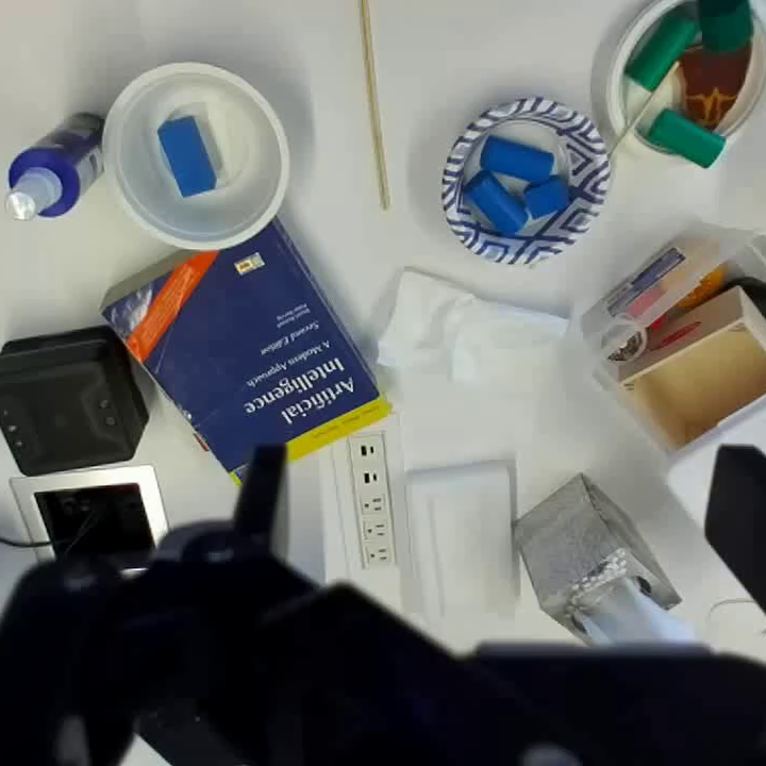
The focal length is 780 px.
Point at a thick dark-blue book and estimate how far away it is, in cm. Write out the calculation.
Position in the image: (223, 322)
Edge pixels: (182, 253), (304, 454)
Apparent size = sqrt((304 - 182)**2 + (454 - 253)**2) = 235 px
Real size ~ 24.7 cm
Distance = focal length * real size / apparent size = 780 * 24.7 / 235 = 82.0 cm
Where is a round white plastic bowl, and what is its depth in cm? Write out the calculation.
Position in the image: (214, 219)
Edge pixels: (104, 156), (287, 156)
Apparent size = 287 - 104 = 183 px
Real size ~ 15.6 cm
Distance = focal length * real size / apparent size = 780 * 15.6 / 183 = 66.5 cm
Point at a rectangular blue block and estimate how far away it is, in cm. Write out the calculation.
Position in the image: (181, 139)
Edge pixels: (173, 121), (201, 193)
Apparent size = sqrt((201 - 173)**2 + (193 - 121)**2) = 77 px
Real size ~ 6.5 cm
Distance = focal length * real size / apparent size = 780 * 6.5 / 77 = 65.8 cm
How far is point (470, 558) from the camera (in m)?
0.958
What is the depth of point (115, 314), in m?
0.742
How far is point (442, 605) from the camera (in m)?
0.994
